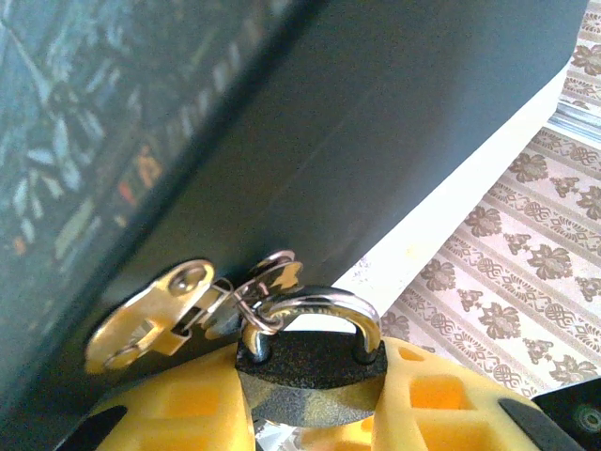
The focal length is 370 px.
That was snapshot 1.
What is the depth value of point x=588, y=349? It's roughly 23.6 inches from the lens.
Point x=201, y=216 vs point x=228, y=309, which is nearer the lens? Point x=201, y=216.
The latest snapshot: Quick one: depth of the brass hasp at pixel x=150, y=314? The camera is 2.2 inches from the brass hasp at pixel x=150, y=314.
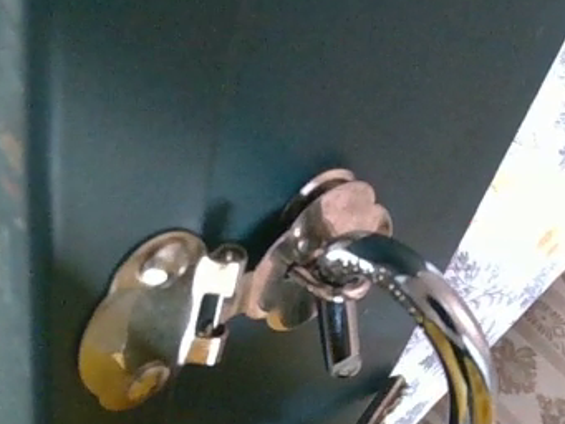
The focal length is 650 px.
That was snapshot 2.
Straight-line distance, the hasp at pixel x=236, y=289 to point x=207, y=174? Roughly 0.5 inches.
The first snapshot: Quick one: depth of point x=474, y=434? The depth is 2.3 inches.
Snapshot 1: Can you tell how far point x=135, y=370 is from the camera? About 2.7 inches.
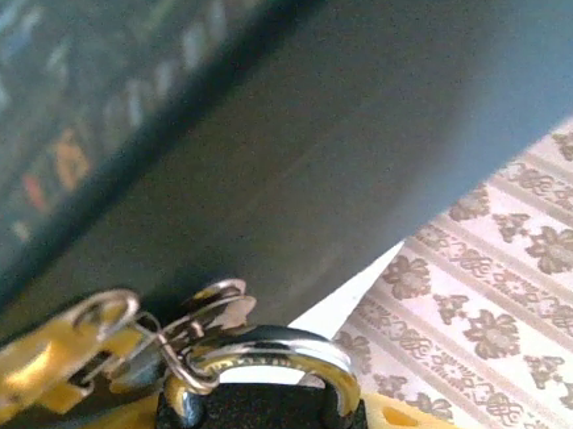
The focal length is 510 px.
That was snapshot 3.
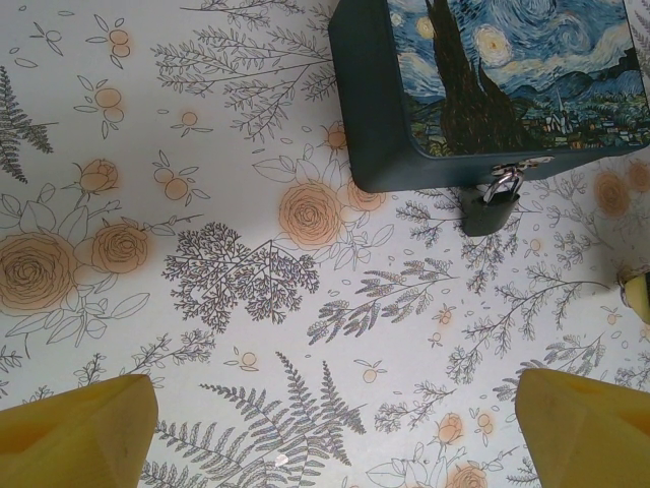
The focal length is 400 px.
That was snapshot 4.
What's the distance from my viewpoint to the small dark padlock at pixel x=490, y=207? About 9.8 inches from the camera.
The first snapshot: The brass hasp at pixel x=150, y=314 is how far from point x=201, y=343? Somewhere around 0.9 inches.
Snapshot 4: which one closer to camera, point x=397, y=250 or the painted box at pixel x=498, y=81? Pretty sure it's the painted box at pixel x=498, y=81.
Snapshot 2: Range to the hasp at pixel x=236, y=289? That's 2.4 inches.
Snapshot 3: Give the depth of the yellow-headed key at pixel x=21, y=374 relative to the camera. It's 2.1 inches away.
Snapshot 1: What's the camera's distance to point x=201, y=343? About 3.0 inches from the camera.
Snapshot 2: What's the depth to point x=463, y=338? It's 2.4 inches away.
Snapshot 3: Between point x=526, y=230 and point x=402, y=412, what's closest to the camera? Going with point x=402, y=412.
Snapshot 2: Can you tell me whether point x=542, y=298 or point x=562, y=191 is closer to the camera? I'd say point x=562, y=191.
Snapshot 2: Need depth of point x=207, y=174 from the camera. About 2.1 inches.
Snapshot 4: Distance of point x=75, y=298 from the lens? Approximately 7.7 inches.
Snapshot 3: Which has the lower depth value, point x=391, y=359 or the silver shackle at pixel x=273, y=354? The silver shackle at pixel x=273, y=354, I think.
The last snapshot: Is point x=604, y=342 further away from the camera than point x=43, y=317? Yep
